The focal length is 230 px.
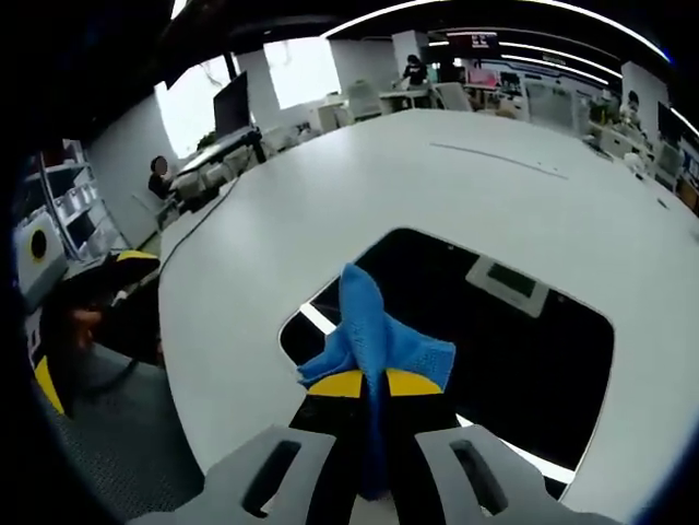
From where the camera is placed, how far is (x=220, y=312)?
0.641 feet

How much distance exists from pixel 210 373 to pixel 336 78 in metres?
5.99

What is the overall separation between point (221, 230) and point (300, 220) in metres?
0.16

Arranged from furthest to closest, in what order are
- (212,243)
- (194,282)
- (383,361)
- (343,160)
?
1. (343,160)
2. (212,243)
3. (194,282)
4. (383,361)

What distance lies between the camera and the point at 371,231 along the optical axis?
0.777 ft

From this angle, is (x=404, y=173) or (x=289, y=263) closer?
(x=289, y=263)

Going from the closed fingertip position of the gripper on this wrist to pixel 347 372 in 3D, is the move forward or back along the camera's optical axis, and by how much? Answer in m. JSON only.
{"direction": "back", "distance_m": 0.027}

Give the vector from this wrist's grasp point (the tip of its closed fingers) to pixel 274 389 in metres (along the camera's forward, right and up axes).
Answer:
(0.006, -0.072, -0.028)

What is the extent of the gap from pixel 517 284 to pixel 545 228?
106 millimetres

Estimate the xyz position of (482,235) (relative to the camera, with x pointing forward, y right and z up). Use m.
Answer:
(0.201, 0.115, 0.031)

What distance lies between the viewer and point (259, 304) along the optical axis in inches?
7.61

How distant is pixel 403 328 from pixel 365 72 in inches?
251.80

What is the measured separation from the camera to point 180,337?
0.18 metres

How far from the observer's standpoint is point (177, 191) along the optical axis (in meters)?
1.62

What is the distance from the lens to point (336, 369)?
110mm

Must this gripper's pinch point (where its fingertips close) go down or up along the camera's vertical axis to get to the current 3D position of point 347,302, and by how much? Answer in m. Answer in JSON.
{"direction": "up", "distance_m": 0.037}

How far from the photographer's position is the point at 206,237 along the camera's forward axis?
327 millimetres

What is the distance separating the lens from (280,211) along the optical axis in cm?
32.0

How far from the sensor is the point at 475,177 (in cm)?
29.1

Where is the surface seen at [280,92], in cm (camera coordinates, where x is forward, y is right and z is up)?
(363.1, -177.9, 373.1)

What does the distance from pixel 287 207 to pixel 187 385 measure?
271 millimetres

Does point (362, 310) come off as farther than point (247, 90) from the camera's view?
No

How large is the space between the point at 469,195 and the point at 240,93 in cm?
83.4

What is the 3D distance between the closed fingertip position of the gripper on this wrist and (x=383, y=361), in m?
0.03

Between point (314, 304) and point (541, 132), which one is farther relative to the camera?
point (541, 132)

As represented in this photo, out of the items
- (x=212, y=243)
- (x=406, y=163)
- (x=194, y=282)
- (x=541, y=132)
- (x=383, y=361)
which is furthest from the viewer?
(x=541, y=132)

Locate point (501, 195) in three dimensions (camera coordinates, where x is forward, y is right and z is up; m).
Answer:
(0.249, 0.178, 0.093)
